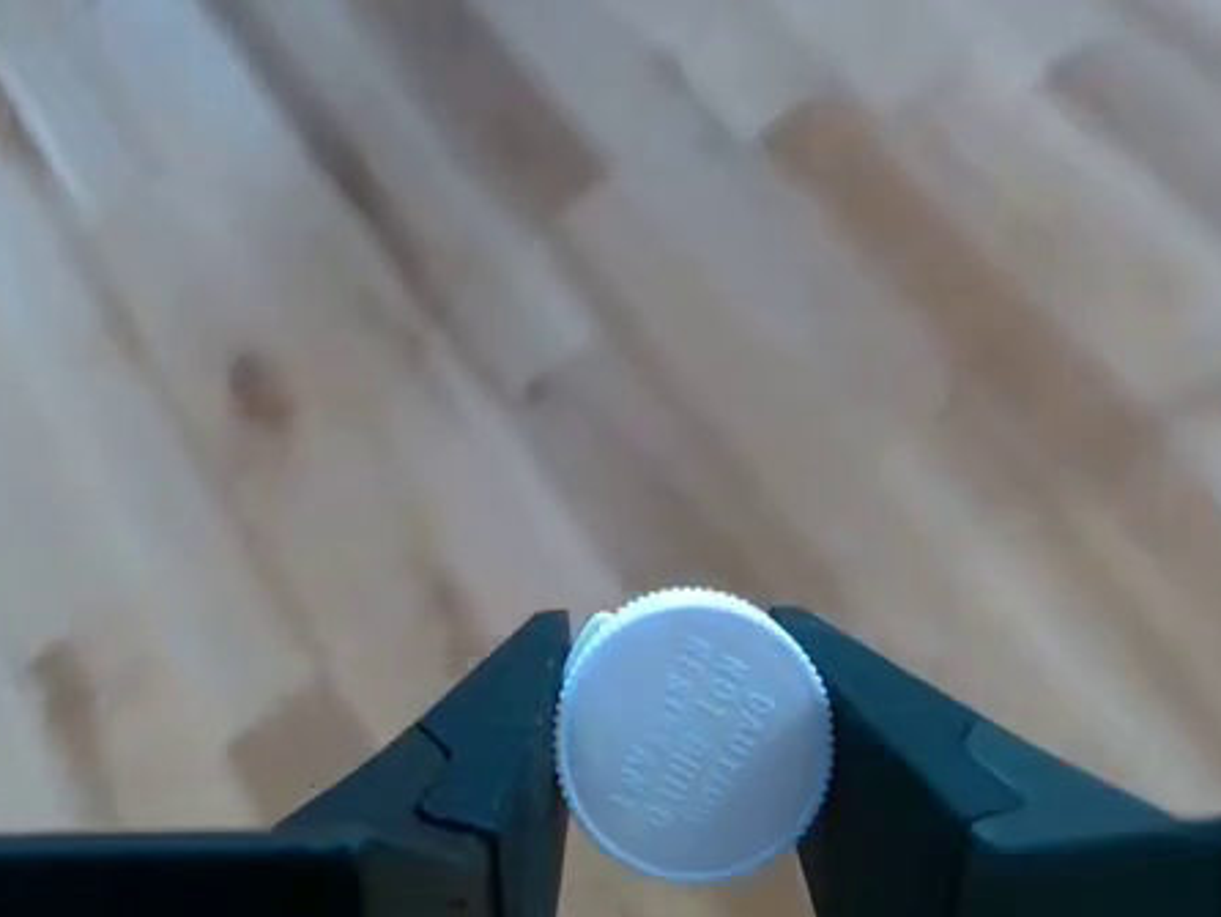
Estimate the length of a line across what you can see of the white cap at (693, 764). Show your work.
Physical span ≈ 2.7 cm
Edges: (693, 589), (693, 882)
Apparent span = 882 − 589 = 293 px
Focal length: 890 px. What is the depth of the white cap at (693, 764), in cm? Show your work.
Distance = focal length × physical span ÷ apparent span = 890 × 2.7 ÷ 293 = 8.2 cm
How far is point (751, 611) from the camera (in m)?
0.08
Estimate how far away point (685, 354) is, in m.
0.30
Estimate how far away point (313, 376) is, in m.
0.31
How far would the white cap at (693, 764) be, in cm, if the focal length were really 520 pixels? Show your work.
Distance = focal length × physical span ÷ apparent span = 520 × 2.7 ÷ 293 = 4.8 cm
